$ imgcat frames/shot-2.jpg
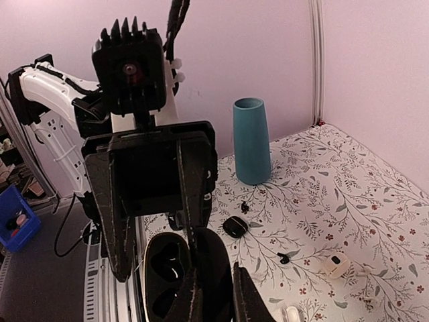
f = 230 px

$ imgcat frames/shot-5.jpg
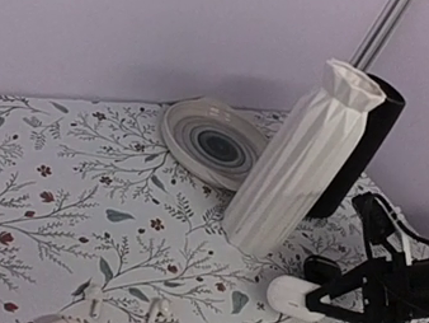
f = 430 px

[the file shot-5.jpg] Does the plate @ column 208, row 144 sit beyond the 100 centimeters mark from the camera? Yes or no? No.
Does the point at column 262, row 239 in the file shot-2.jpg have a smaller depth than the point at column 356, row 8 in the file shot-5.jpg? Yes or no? Yes.
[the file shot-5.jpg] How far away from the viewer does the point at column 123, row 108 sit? 62.6 centimeters.
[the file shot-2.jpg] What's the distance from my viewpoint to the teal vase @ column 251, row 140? 52.5 centimeters.
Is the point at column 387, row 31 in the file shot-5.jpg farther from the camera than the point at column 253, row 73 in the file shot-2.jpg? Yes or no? Yes.
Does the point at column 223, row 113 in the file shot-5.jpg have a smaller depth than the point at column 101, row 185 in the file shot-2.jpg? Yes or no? No.
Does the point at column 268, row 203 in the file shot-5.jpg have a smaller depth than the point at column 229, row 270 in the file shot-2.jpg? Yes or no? No.
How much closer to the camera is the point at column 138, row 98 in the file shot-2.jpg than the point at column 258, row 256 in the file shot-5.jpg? 39.5 centimeters.
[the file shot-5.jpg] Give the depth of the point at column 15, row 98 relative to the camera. 53.5 centimeters.
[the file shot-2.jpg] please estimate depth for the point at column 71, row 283 41.5 centimeters.
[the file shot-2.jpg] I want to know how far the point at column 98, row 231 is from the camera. 54.2 centimeters.
